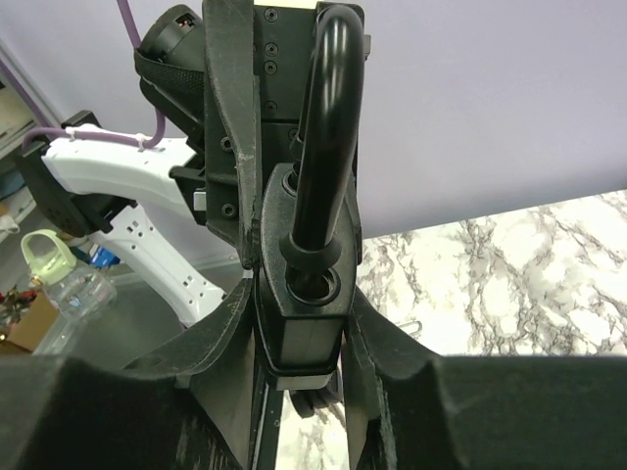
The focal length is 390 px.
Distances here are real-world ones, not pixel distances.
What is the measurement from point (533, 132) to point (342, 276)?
711mm

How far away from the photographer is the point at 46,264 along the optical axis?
2.602 feet

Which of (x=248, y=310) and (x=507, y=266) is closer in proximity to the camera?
(x=248, y=310)

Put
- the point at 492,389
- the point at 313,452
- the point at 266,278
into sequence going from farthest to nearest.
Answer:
1. the point at 313,452
2. the point at 266,278
3. the point at 492,389

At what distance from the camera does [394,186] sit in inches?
29.68

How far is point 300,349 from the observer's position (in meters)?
0.10

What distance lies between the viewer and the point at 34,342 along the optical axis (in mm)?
1653

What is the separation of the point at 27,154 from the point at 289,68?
0.35 metres

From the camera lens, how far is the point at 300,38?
177 millimetres

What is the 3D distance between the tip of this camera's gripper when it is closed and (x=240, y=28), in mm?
110

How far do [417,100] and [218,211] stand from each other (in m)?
0.55

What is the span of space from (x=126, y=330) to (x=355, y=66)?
0.89 meters

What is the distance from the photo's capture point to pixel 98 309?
87.5 centimetres

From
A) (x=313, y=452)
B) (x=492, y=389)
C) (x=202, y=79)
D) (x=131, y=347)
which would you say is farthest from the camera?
(x=131, y=347)

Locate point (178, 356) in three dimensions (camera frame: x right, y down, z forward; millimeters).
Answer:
(-28, 24, 78)

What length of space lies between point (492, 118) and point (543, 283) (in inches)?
11.29

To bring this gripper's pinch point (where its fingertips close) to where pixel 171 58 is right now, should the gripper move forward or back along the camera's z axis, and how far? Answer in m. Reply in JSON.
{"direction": "forward", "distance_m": 0.088}

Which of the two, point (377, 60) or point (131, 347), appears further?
point (131, 347)

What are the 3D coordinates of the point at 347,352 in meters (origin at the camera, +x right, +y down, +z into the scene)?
(0.007, 0.024, 0.080)

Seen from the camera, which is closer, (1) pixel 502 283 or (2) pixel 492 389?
(2) pixel 492 389

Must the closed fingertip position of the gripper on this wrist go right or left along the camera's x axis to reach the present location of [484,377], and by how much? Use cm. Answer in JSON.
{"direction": "right", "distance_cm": 2.1}

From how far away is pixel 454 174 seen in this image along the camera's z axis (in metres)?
0.73

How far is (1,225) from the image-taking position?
2.00 metres

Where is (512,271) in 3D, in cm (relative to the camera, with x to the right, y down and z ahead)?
(32.8, 5.8, 63.7)

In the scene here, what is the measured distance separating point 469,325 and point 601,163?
0.41 m

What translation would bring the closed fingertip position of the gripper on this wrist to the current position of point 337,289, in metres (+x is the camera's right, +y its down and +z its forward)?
(0.011, -0.007, -0.055)

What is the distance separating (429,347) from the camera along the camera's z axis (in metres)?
0.58
